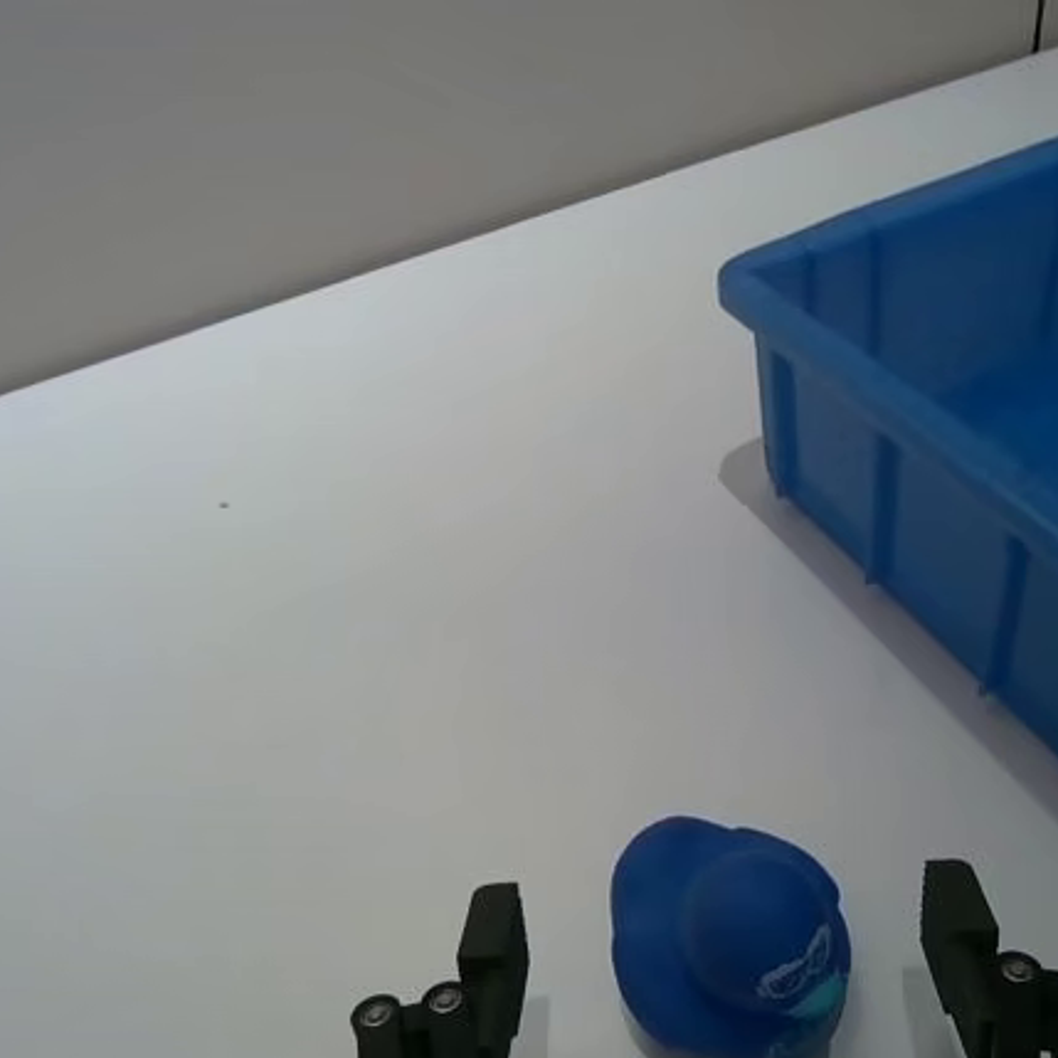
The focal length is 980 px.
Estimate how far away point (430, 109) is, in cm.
40.3
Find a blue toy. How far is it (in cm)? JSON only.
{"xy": [728, 930], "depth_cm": 16.2}
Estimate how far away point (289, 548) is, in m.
0.28
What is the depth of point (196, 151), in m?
0.37
